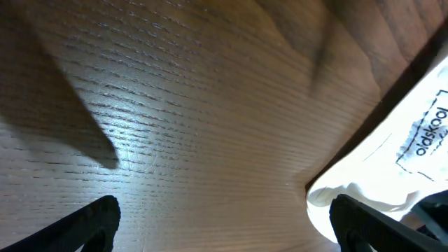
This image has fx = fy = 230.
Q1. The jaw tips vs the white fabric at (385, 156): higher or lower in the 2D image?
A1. lower

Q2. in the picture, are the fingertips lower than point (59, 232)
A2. no

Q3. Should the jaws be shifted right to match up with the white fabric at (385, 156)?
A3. yes

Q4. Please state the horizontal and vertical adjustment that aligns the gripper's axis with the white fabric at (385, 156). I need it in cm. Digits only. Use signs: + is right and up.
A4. (12.2, -2.4)

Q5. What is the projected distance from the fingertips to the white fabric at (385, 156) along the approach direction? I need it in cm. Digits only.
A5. 7.3

